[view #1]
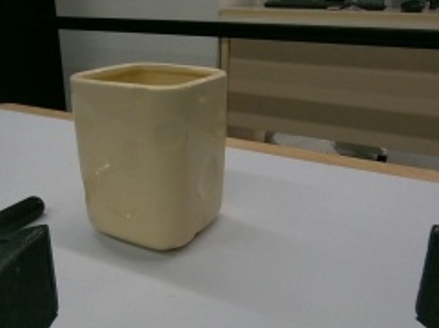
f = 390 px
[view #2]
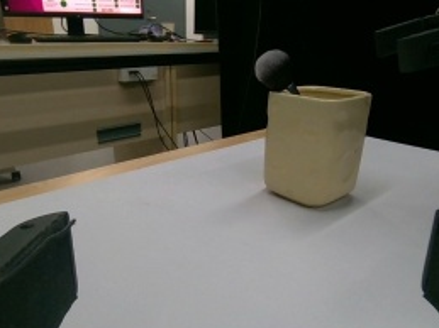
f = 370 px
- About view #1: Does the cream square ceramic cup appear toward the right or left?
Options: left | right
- left
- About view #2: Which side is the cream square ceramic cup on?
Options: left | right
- right
